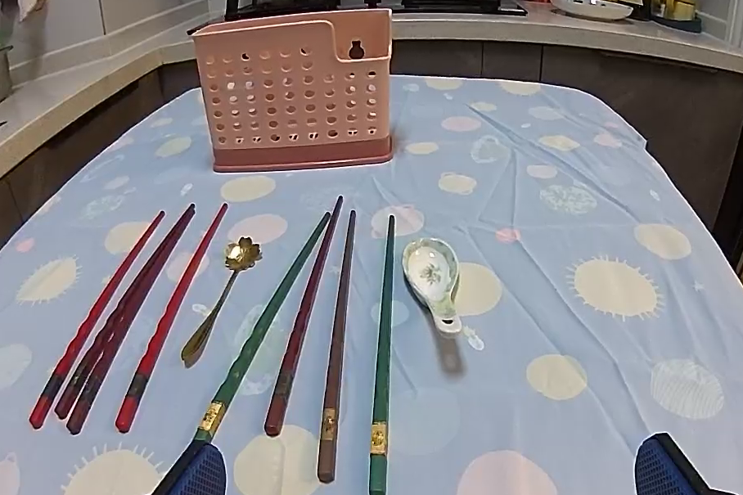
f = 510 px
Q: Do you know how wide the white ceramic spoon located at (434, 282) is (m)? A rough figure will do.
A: approx. 0.03 metres
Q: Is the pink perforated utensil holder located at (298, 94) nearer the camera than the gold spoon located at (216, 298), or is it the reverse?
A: the gold spoon
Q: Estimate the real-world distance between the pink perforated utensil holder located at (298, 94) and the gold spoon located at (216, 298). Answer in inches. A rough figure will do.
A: approx. 9 inches
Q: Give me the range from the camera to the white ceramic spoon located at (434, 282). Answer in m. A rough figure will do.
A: approx. 0.34 metres
